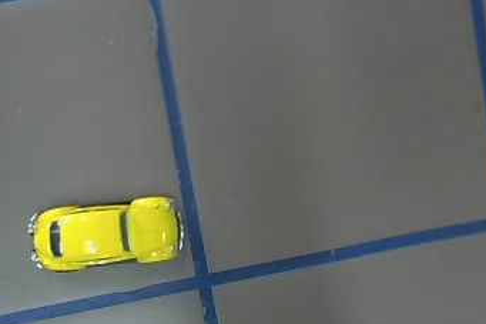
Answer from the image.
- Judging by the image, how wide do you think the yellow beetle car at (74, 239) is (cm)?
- Approximately 4.0cm.
